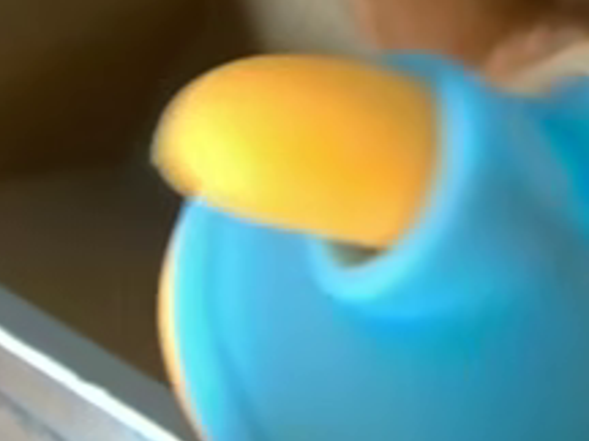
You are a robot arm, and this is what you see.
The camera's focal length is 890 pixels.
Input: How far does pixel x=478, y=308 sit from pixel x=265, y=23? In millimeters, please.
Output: 178 millimeters
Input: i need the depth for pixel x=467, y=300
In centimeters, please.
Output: 7 centimeters
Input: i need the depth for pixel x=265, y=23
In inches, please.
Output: 9 inches
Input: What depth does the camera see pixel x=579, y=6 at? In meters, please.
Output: 0.14 meters
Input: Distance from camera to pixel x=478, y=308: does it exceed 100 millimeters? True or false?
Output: False
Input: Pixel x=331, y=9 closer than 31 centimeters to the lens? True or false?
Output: True
